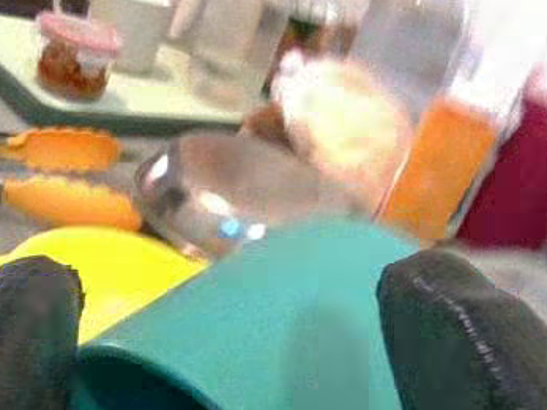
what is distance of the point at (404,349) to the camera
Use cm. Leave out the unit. 9.1
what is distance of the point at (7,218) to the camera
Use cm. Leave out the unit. 38.6
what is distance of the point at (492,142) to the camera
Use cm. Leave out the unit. 46.0
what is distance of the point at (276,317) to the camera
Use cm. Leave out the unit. 12.5
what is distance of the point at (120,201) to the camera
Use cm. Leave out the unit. 40.6
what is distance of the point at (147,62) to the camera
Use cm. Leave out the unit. 70.7
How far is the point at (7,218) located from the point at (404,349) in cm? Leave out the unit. 35.0
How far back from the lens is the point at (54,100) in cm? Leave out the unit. 55.2
